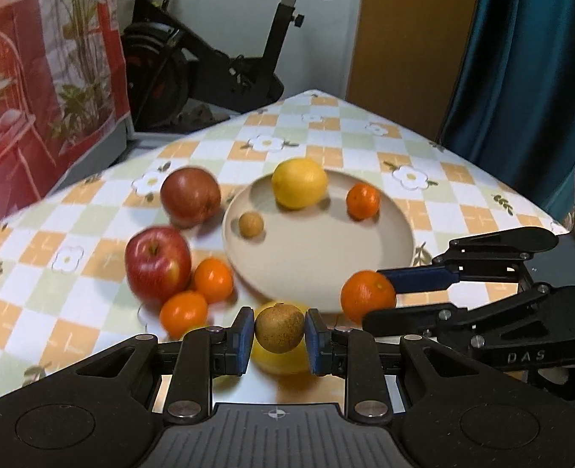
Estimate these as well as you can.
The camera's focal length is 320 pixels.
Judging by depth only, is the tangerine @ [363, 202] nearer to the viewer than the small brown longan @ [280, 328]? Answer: No
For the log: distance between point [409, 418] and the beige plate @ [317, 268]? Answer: 25.7 centimetres
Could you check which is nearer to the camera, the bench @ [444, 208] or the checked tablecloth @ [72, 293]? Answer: The checked tablecloth
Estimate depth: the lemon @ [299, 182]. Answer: 33.0 centimetres
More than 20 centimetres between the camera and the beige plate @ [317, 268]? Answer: Yes
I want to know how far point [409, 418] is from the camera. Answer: 5.2 centimetres
